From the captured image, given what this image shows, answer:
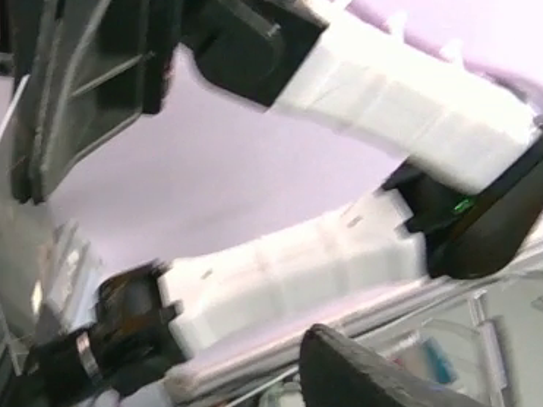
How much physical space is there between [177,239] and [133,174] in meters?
0.105

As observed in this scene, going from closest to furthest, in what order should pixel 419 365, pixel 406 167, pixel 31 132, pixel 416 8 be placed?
pixel 31 132 → pixel 406 167 → pixel 416 8 → pixel 419 365

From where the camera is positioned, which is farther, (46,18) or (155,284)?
(155,284)

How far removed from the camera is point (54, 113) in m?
0.190

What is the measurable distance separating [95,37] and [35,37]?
0.037m

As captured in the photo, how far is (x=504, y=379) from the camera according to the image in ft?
2.554

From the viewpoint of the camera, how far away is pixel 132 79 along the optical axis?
0.802 feet

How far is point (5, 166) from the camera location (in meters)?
0.181

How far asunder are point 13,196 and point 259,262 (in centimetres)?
33.0

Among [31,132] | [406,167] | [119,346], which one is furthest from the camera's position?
[406,167]

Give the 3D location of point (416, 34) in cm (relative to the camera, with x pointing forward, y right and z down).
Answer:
(75.7, 15.1, -18.2)

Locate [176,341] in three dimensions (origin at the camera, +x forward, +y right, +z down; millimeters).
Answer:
(487, -74, 108)

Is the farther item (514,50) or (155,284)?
(514,50)

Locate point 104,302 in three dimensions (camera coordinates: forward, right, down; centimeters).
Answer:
(51.2, -13.9, 8.2)

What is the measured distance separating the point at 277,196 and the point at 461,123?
15.20 inches

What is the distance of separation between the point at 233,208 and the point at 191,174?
70mm

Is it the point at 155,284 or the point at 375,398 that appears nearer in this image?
the point at 375,398

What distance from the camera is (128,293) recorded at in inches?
20.02

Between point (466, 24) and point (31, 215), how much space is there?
25.95 inches

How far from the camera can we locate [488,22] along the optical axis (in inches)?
30.05

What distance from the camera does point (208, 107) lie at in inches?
29.45

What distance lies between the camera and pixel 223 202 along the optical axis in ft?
2.628

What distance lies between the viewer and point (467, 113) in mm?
437
